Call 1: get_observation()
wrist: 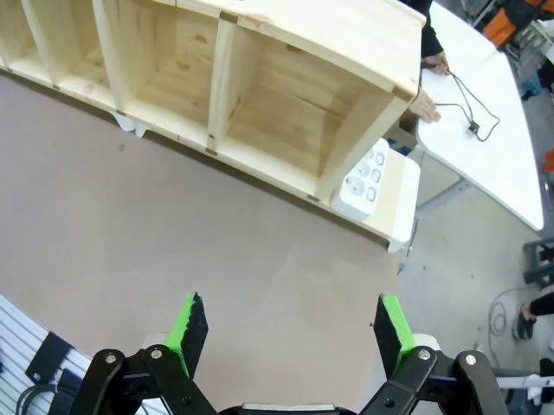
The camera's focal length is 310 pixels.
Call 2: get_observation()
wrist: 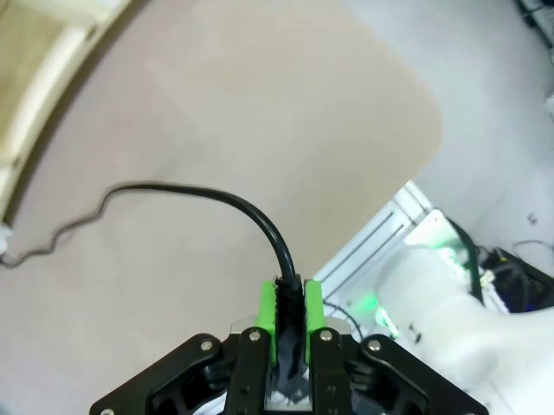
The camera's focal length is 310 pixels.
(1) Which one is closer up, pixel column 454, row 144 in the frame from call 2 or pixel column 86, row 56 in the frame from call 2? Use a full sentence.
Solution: Comparing pixel column 454, row 144 in the frame from call 2 with pixel column 86, row 56 in the frame from call 2, the nearer to the camera is pixel column 86, row 56 in the frame from call 2.
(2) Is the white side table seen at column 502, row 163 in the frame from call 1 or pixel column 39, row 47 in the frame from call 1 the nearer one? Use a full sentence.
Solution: Of pixel column 39, row 47 in the frame from call 1 and the white side table seen at column 502, row 163 in the frame from call 1, the one nearer the lens is pixel column 39, row 47 in the frame from call 1.
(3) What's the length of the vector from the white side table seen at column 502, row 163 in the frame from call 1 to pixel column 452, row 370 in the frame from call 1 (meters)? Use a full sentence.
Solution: The white side table seen at column 502, row 163 in the frame from call 1 and pixel column 452, row 370 in the frame from call 1 are 1.056 m apart.
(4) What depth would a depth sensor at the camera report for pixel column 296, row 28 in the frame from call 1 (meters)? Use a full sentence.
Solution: The distance between the lens and pixel column 296, row 28 in the frame from call 1 is 0.274 m.
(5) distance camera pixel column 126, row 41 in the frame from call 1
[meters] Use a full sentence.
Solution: Pixel column 126, row 41 in the frame from call 1 lies at roughly 0.393 m from the camera.
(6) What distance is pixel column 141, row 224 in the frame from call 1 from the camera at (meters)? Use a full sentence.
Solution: The depth of pixel column 141, row 224 in the frame from call 1 is 0.504 m.
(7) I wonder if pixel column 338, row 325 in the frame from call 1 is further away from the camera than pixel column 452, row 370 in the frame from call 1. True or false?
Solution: True
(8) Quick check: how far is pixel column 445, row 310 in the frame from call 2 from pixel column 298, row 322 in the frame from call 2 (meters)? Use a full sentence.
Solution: A straight line from pixel column 445, row 310 in the frame from call 2 to pixel column 298, row 322 in the frame from call 2 would be 0.331 m long.
